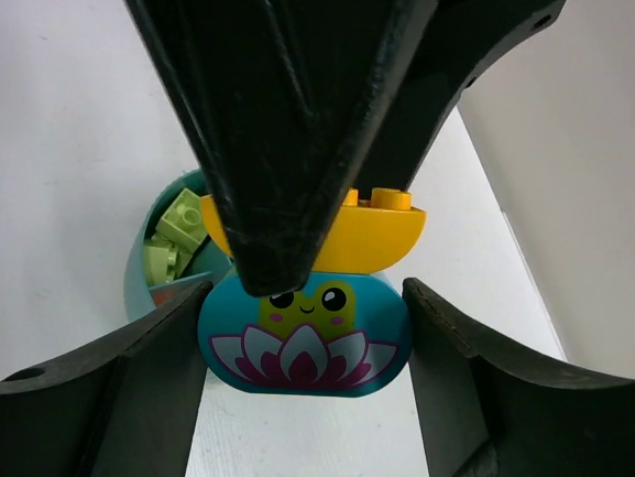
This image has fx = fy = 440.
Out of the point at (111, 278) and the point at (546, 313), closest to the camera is the point at (111, 278).
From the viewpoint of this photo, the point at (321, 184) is 7.4 cm away.
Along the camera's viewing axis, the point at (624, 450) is 4.4 cm out.
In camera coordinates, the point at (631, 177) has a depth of 54.1 cm.
